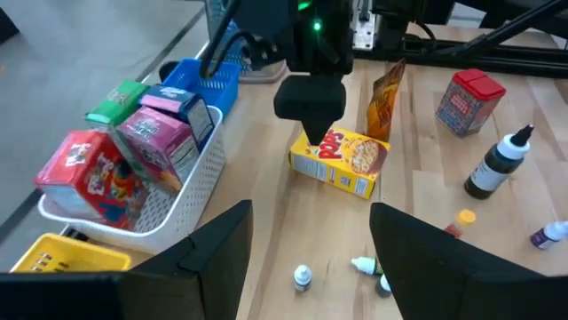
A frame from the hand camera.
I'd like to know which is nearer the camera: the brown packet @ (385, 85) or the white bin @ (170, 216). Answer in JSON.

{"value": "white bin"}

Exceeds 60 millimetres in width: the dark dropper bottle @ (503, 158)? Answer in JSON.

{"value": false}

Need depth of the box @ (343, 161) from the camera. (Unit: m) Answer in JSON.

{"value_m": 0.378}

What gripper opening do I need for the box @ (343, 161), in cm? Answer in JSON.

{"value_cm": 7.9}

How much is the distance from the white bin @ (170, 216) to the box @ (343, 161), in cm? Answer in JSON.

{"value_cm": 21.9}

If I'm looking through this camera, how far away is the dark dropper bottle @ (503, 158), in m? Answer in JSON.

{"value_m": 0.330}

